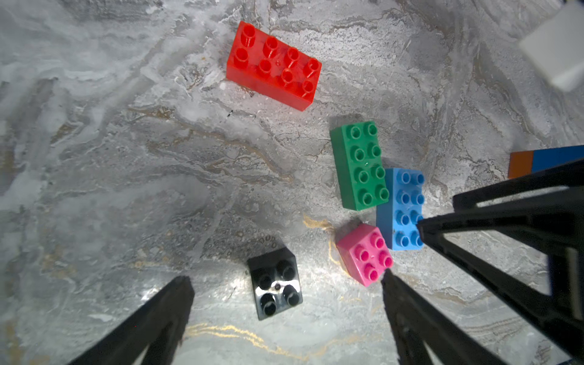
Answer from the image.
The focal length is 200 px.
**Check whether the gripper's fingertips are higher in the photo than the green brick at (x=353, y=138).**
no

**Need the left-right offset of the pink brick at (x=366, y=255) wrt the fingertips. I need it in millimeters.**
59 right

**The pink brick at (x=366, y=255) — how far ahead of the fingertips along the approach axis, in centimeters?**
4.9

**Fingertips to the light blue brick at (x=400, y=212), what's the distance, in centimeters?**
12.3

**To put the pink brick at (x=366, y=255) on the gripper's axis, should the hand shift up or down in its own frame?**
down

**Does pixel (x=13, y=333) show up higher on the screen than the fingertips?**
no

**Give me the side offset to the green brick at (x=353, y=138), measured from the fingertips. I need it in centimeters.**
5.0 right

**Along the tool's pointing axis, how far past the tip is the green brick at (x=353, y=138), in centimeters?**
8.7

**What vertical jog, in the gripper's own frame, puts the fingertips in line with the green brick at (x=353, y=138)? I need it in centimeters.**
4.0 up

